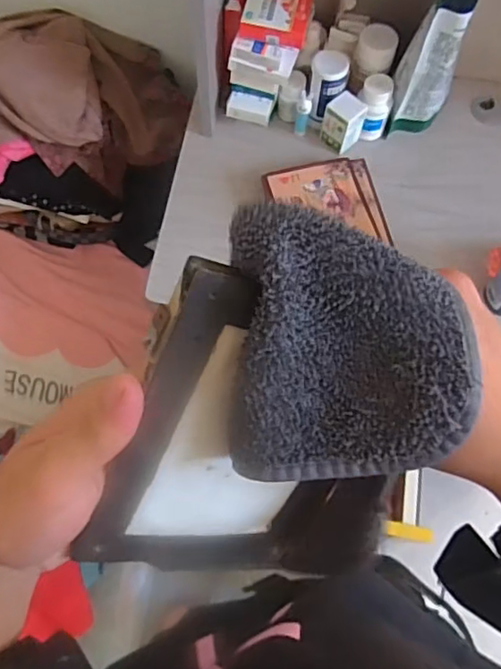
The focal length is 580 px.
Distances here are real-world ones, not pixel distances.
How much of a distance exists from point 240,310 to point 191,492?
0.100 m

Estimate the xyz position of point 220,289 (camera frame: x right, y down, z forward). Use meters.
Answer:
(-0.012, -0.018, 0.225)

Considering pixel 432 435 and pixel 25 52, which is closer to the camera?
pixel 432 435

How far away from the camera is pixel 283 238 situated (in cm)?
21.9

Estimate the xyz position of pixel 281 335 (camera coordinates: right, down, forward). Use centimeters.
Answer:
(1.2, 0.0, 22.1)

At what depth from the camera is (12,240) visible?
1032mm

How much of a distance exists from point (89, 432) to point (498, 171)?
2.544ft

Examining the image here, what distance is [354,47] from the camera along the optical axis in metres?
0.767

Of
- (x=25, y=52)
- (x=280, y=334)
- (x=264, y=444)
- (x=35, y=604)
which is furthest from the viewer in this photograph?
(x=25, y=52)

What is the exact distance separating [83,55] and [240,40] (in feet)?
0.913

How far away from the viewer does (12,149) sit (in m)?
0.856

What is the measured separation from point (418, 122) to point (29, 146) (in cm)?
56.8

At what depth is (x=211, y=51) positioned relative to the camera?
711mm

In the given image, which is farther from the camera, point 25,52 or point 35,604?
point 25,52

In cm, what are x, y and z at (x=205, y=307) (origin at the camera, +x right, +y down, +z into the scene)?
(-1.8, -1.1, 22.7)

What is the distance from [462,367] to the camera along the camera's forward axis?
21.9 cm

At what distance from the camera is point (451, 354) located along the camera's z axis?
8.58 inches

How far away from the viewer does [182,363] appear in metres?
0.237

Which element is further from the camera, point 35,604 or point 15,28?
point 15,28

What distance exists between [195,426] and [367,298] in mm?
96

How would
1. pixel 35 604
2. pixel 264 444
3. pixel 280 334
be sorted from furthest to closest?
pixel 35 604, pixel 264 444, pixel 280 334

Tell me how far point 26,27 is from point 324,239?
0.817 meters

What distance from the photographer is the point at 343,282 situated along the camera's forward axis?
21.8cm
